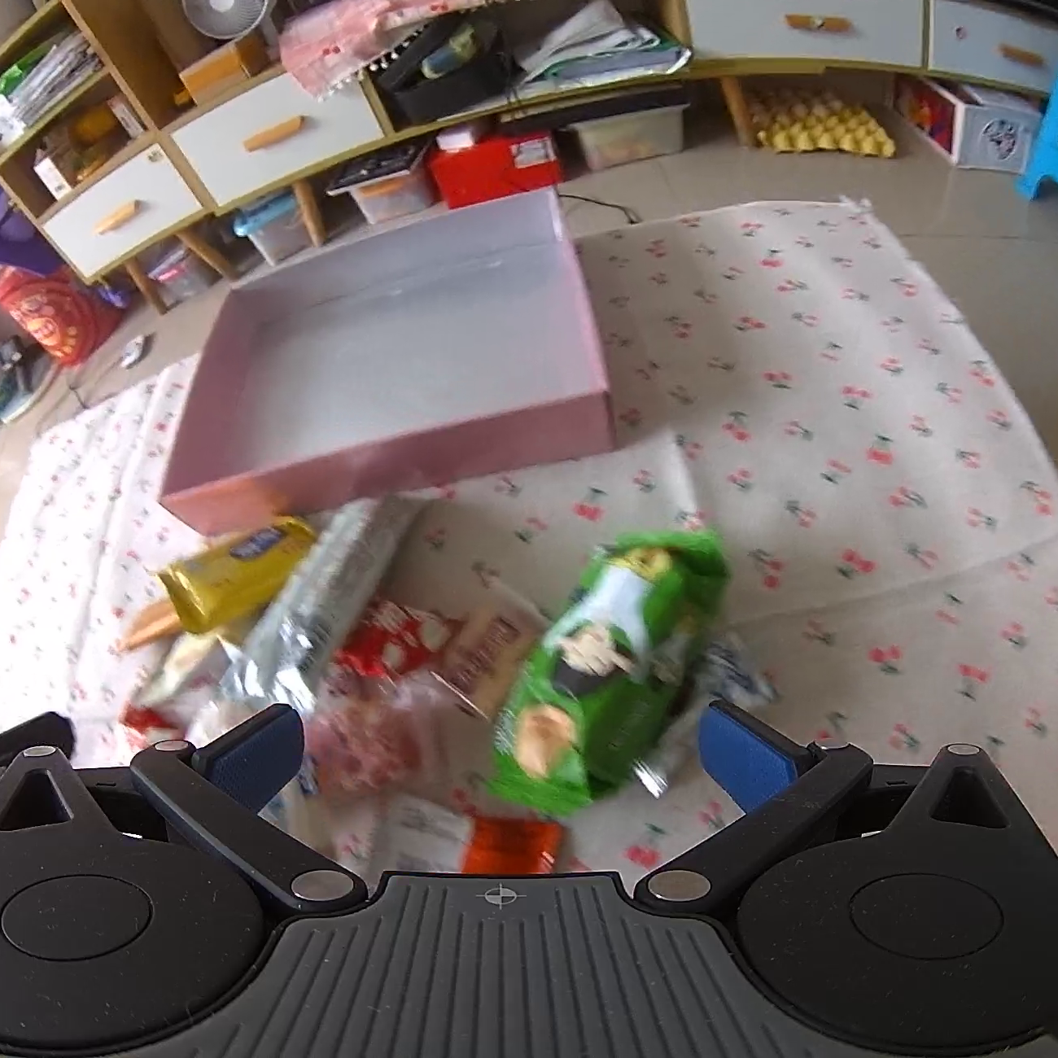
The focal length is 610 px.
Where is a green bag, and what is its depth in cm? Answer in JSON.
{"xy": [588, 703], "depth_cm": 19.4}
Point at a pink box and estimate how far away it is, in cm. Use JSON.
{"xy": [435, 351], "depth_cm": 35.8}
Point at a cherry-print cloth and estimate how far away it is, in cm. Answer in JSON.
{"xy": [806, 402], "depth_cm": 27.5}
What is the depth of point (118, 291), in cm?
110.8
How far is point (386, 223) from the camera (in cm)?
104.0
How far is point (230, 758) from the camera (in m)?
0.093
